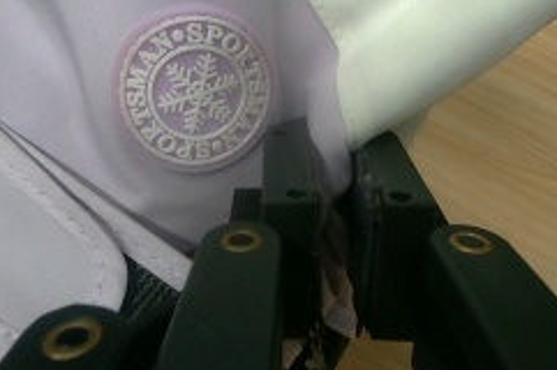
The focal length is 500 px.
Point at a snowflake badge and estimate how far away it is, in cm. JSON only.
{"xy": [190, 75], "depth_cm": 8.7}
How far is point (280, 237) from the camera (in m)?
0.076
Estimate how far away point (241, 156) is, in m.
0.092
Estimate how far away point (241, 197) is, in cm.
8.8
